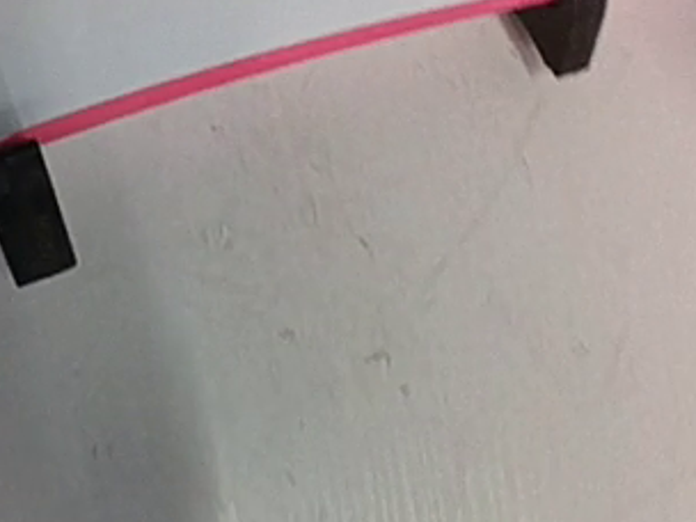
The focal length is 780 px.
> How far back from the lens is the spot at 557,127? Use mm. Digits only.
225
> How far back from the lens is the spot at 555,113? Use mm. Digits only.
226
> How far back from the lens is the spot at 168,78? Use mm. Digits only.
169
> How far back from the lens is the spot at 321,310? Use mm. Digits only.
184
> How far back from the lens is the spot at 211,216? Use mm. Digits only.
177
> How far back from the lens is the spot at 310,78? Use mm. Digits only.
194
